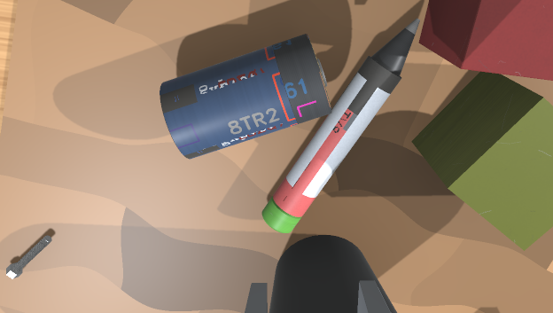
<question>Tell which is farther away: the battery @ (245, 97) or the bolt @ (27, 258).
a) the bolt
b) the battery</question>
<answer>a)</answer>
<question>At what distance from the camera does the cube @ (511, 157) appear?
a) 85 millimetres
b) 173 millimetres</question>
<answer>b)</answer>
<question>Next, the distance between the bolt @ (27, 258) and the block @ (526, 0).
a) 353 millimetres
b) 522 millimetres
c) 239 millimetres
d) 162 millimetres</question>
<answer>c)</answer>
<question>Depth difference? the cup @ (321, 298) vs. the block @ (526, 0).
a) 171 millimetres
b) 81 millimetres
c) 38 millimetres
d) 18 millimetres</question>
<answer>c)</answer>
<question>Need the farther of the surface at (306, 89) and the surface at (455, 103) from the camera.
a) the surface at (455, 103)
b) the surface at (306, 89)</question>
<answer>a)</answer>
